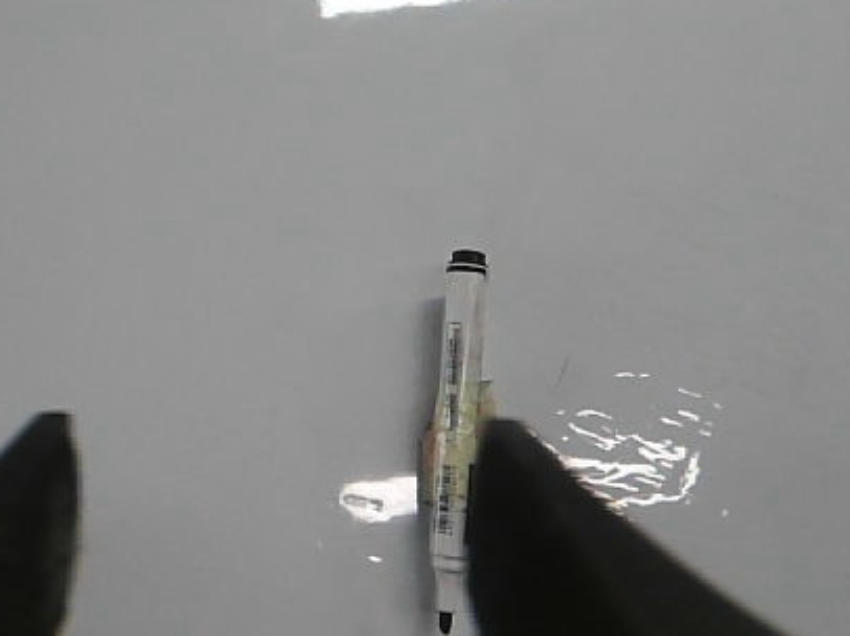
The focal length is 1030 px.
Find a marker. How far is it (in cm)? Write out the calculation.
Location: (465, 277)
Opposite edges: (437, 619), (470, 253)
Apparent size = √((470 - 437)² + (619 - 253)²) = 367 px
True size ≈ 13.4 cm
Depth = focal length · true size / apparent size = 1030 · 13.4 / 367 = 37.6 cm
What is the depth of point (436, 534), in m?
0.379
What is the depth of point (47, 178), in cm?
43.2
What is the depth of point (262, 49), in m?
0.450
